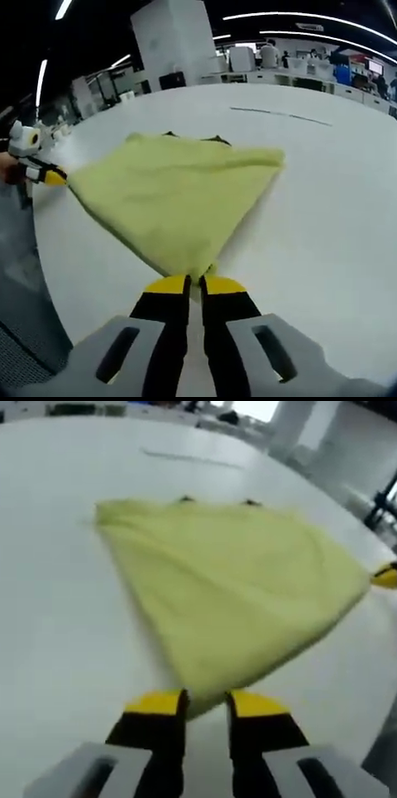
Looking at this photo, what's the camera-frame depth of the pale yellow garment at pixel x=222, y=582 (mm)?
203 mm
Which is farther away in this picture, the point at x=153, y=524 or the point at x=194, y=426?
the point at x=194, y=426
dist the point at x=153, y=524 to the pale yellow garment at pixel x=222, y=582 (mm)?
90 mm
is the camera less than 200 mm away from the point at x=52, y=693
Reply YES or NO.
YES
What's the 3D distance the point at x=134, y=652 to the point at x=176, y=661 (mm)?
26 mm
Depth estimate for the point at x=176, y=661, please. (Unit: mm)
141 mm
